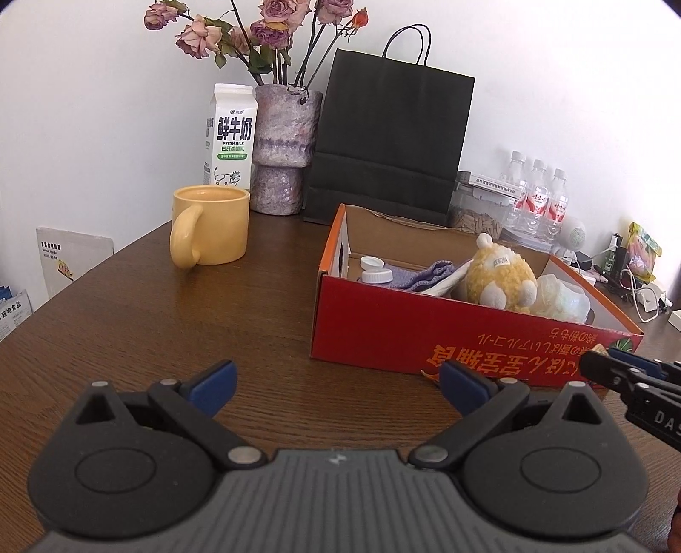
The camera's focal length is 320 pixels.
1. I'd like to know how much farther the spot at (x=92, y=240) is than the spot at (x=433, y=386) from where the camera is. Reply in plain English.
The spot at (x=92, y=240) is farther by 49.7 centimeters.
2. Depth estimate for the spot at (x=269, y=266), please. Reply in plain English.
I'd estimate 36.7 centimeters.
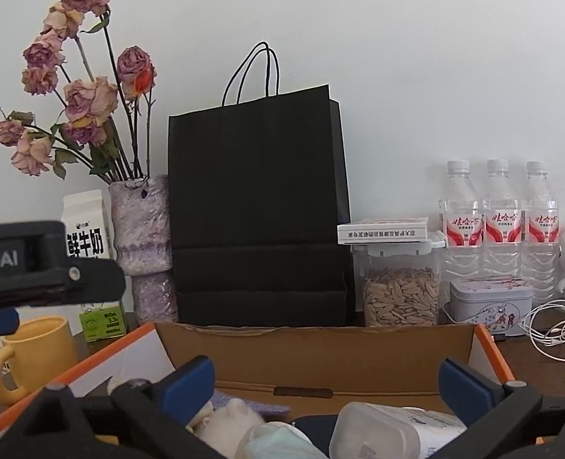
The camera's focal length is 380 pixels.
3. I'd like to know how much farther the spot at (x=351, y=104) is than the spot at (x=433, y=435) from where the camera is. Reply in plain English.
The spot at (x=351, y=104) is farther by 40.6 centimeters.
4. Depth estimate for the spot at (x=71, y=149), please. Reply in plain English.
I'd estimate 57.1 centimeters.
